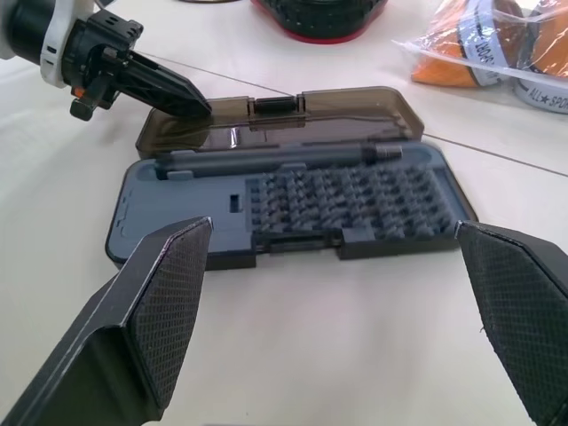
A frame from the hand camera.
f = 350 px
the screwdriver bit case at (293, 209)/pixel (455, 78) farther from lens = pixel (455, 78)
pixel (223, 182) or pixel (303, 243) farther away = pixel (223, 182)
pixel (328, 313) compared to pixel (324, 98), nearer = pixel (328, 313)
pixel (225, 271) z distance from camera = 19.5 cm
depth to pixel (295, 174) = 22.6 cm
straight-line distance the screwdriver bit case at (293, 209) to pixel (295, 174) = 3.1 cm
